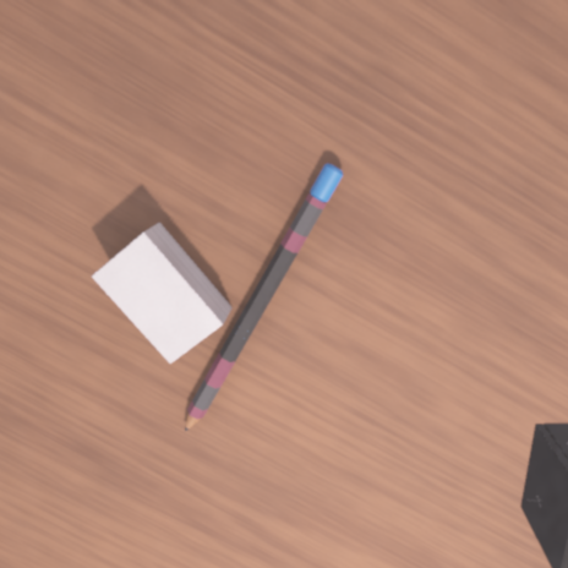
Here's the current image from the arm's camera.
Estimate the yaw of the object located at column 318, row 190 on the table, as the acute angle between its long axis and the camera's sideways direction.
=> 61 deg
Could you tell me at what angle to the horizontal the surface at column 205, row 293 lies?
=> 89 deg
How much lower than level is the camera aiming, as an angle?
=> 72 deg
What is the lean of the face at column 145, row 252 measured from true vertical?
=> 90 deg
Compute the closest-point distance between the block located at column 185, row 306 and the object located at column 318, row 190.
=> 0.2 in
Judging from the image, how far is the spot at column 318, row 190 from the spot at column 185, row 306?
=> 2.9 in
